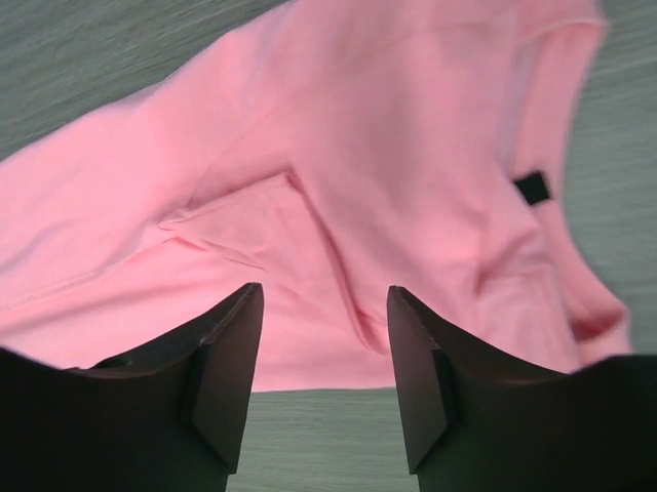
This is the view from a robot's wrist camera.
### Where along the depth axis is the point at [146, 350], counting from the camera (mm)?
approximately 85 mm

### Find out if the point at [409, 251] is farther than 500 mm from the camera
no

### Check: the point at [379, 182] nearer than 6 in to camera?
no

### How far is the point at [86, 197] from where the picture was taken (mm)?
approximately 266 mm

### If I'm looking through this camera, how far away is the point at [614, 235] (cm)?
approximately 19 cm

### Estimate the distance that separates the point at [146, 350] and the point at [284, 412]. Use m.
approximately 0.22 m

